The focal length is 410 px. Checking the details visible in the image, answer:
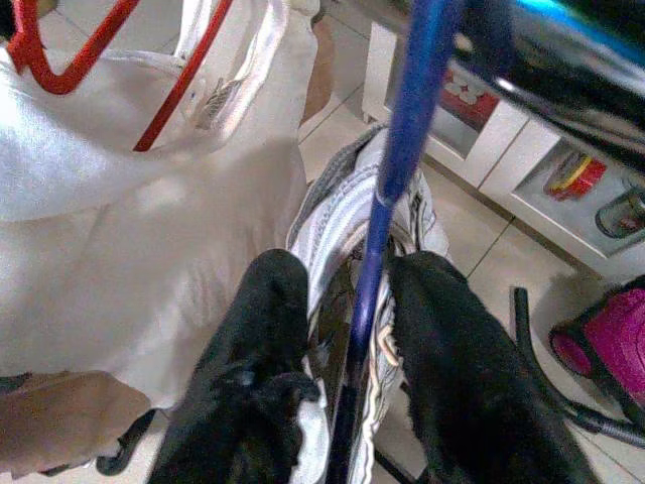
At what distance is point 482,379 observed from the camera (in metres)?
0.06

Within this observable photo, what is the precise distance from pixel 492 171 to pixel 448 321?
2.902 feet

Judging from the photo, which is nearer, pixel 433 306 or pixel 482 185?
pixel 433 306

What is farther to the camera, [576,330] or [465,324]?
[576,330]

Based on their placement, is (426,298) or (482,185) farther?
(482,185)

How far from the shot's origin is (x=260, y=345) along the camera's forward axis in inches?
2.60

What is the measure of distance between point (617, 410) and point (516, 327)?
0.861ft

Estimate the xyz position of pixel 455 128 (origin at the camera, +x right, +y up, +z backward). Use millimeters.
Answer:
(307, 247, -935)

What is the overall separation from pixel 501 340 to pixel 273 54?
0.28 m

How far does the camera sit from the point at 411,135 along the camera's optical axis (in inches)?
2.97

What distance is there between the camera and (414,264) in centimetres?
8.8

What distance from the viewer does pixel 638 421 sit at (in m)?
0.82

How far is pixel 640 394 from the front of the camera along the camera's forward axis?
2.491 ft

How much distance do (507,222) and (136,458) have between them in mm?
996

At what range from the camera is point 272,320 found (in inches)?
2.79

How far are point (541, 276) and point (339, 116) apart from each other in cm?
65.1

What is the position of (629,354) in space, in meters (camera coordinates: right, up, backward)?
(0.577, -0.223, -0.754)

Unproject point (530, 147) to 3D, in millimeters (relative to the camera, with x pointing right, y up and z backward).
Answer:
(382, 161, -738)

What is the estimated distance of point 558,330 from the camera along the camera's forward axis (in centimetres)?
87.1

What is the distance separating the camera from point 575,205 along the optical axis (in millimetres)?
892

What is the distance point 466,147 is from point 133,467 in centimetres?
98.5
